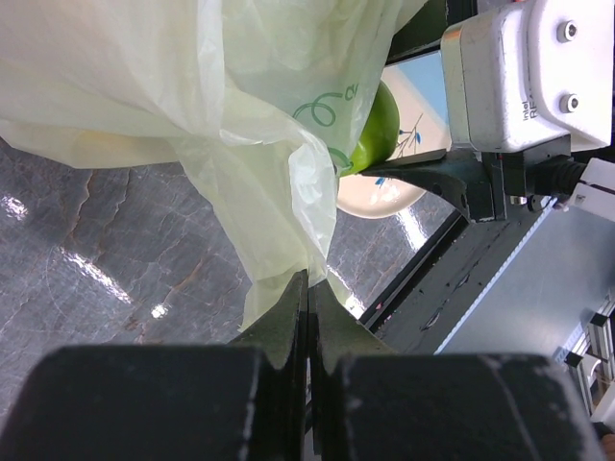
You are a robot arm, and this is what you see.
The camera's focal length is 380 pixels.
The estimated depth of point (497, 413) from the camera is 3.0 cm.
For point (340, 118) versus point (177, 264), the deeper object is point (177, 264).
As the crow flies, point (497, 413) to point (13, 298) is 30.0 cm.
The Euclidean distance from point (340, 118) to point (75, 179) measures 17.8 cm.
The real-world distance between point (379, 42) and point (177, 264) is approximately 21.4 cm.
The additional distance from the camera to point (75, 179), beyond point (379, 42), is 3.8 cm.
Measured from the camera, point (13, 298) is 24.3 cm away.
